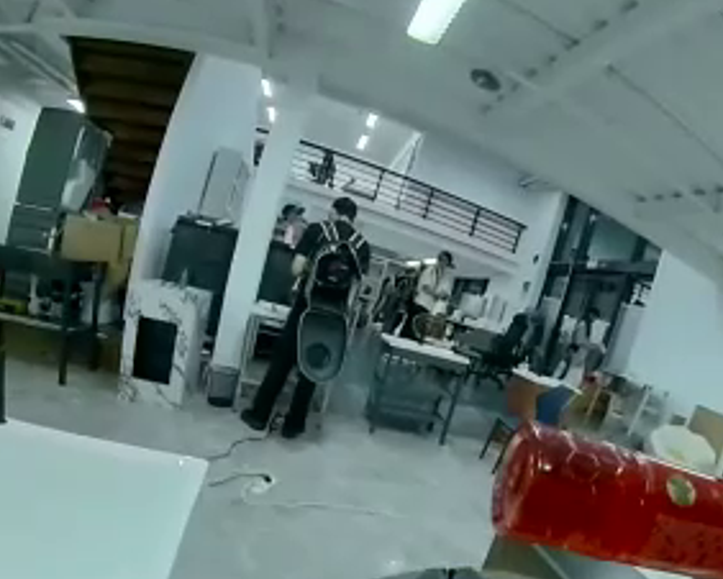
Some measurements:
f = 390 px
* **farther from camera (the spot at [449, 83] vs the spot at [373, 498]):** spot at [449, 83]
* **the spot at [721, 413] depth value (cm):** 314
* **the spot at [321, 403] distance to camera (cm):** 299
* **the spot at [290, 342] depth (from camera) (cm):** 253
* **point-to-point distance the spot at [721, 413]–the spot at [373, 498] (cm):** 430
